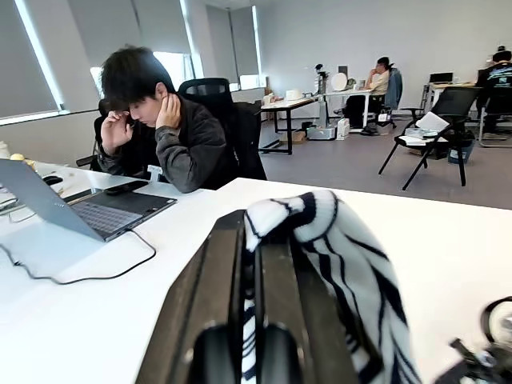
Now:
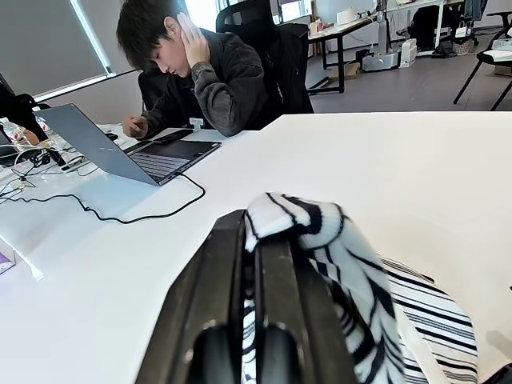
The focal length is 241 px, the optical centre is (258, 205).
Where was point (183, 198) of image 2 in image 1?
[132, 257]
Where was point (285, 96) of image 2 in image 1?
[240, 159]
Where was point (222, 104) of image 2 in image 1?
[182, 164]
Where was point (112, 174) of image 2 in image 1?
[50, 224]
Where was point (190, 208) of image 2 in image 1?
[138, 270]
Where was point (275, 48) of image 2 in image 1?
[233, 119]
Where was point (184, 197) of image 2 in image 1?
[133, 256]
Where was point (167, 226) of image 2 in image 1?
[113, 289]
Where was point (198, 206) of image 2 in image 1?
[148, 268]
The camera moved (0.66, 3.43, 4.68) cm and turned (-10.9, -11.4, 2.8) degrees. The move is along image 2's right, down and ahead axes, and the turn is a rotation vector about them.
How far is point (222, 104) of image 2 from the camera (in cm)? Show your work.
In image 1: (182, 164)
Lens distortion: small
Without the rotation = (182, 164) rotated by (10.9, 11.4, -2.8) degrees = (227, 120)
Disparity in y = 120 - 104 = 16 px
Pixels from centre = 120 - 205 = -85 px
Depth = (focal length × move down - pixels from centre × move ahead) / disparity = (241 × 3.43 - (-85) × 4.68) / 16 = (826.63 - (-397.8)) / 16 = 1224.43 / 16 = 76.5 cm
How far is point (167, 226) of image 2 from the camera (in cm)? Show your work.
In image 1: (113, 289)
Lens distortion: small
Without the rotation = (113, 289) rotated by (10.9, 11.4, -2.8) degrees = (179, 240)
Disparity in y = 240 - 226 = 14 px
Pixels from centre = 240 - 205 = 35 px
Depth = (focal length × move down - pixels from centre × move ahead) / disparity = (241 × 3.43 - 35 × 4.68) / 14 = (826.63 - 163.8) / 14 = 662.83 / 14 = 47.3 cm
